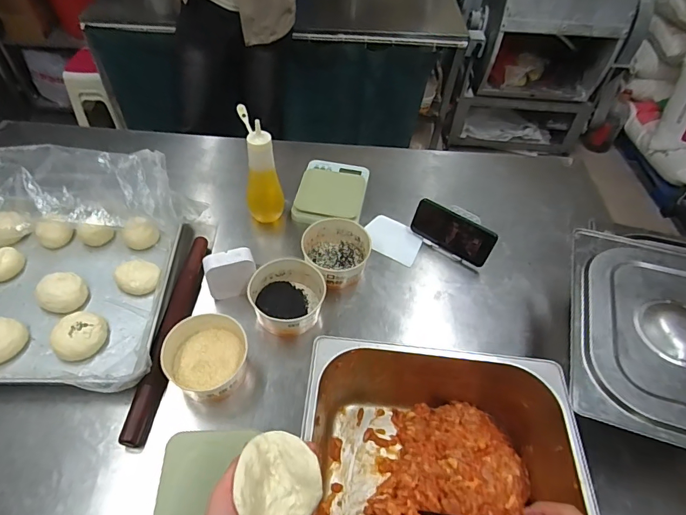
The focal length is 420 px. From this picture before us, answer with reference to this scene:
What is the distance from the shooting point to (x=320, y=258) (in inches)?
33.40

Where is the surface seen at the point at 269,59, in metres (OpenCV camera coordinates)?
(-0.301, -0.801, 1.716)

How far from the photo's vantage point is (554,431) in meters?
0.534

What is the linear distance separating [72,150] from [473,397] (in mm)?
869

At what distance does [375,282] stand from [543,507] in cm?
49.9

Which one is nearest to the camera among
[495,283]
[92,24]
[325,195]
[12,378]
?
[12,378]

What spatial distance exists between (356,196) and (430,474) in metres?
0.596

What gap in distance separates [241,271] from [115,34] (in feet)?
5.265

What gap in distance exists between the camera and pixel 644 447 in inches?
25.56

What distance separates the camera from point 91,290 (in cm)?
76.5

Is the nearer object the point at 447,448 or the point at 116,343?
the point at 447,448

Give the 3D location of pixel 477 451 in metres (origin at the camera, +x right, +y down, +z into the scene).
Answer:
(0.184, 0.269, 0.593)

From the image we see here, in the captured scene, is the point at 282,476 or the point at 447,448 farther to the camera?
the point at 447,448

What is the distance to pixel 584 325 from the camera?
0.620 metres

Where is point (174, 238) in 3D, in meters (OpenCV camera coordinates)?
(-0.337, -0.038, 0.823)

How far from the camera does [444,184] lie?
107.6cm

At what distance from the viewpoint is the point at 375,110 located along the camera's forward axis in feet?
6.276

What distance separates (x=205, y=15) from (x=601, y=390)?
1.671 m

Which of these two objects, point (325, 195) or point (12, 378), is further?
point (325, 195)

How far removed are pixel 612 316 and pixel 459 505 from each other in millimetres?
343

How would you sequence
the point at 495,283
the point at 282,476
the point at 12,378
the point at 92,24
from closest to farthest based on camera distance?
the point at 282,476 < the point at 12,378 < the point at 495,283 < the point at 92,24

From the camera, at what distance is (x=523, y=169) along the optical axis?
111.8cm

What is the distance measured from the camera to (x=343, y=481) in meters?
0.598
